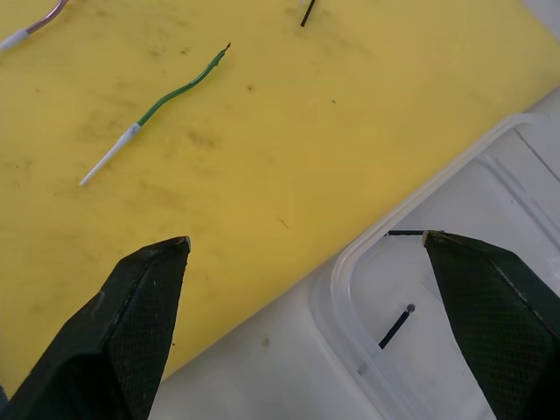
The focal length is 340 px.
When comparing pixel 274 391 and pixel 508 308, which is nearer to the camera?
pixel 508 308

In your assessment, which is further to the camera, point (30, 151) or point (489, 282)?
point (30, 151)

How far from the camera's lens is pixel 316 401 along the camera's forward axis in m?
0.167

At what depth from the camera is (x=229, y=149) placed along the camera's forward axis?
20.0 centimetres

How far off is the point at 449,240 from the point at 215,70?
180mm

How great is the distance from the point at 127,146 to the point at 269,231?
9.1 centimetres

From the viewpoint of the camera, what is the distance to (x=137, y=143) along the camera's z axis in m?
0.187

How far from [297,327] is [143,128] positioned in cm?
13.7

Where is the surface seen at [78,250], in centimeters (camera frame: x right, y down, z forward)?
(-9.7, 2.0, 16.2)

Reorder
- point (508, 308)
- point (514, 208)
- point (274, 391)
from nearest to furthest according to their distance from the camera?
point (508, 308)
point (274, 391)
point (514, 208)

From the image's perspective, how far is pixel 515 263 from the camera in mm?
73

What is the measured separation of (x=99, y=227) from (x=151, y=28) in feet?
0.438

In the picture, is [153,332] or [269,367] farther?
[269,367]

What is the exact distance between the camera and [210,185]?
189 mm

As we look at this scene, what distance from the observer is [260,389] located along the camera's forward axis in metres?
0.162

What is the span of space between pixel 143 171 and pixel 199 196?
3.3 centimetres

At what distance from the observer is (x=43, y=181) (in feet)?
0.554

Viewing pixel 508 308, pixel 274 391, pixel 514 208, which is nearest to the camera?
pixel 508 308

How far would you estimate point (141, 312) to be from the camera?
6.9 cm

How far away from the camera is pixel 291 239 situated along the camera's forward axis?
19.1 centimetres

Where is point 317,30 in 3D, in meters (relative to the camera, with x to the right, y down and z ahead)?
(0.027, -0.133, 0.252)

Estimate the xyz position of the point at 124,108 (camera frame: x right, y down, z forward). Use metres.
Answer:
(-0.088, -0.057, 0.193)

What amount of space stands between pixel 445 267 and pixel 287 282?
0.099m
